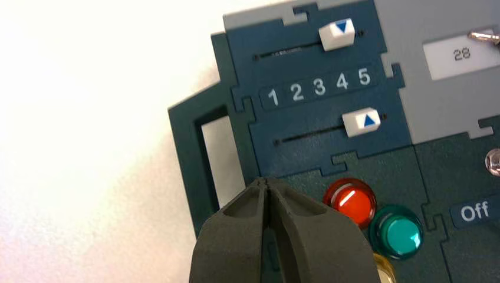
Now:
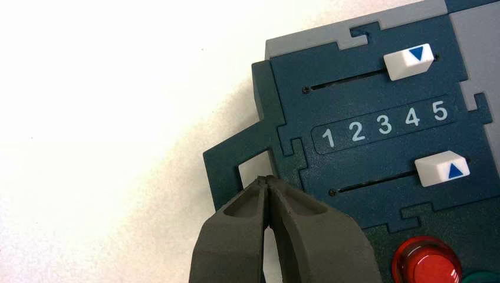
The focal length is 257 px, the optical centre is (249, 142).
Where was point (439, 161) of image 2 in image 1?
[361, 114]
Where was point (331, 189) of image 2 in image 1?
[275, 140]
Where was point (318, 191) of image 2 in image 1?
[264, 141]
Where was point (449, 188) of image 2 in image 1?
[370, 139]
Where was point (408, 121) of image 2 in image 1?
[339, 85]
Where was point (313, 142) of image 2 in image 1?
[261, 101]
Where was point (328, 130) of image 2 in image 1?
[273, 90]
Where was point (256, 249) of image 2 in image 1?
on the gripper
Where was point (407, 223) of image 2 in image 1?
[337, 167]
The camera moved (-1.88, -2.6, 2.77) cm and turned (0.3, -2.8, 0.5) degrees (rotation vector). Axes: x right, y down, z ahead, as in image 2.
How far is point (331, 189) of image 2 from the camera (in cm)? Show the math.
Same point in image 1: (275, 140)
Lens distortion: small
With the camera's turn undone = (275, 140) rotated by (-0.3, 2.8, -0.5) degrees = (288, 141)
Shift in y = 141 - 189 = -48 px
Pixels from centre = 141 - 142 = -1 px
Depth = (focal length × move down - pixels from centre × move ahead) / shift = (257 × (-2.6) - (-1) × 2.77) / (-48) = (-668.2 - (-2.77)) / (-48) = -665.43 / (-48) = 13.9 cm
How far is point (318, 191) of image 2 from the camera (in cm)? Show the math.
Same point in image 1: (264, 141)
Lens distortion: small
With the camera's turn undone = (264, 141) rotated by (-0.3, 2.8, -0.5) degrees = (277, 142)
Shift in y = 142 - 191 = -49 px
Pixels from centre = 142 - 142 = 0 px
Depth = (focal length × move down - pixels from centre × move ahead) / shift = (257 × (-2.6) - 0 × 2.77) / (-49) = (-668.2 - 0) / (-49) = -668.2 / (-49) = 13.6 cm
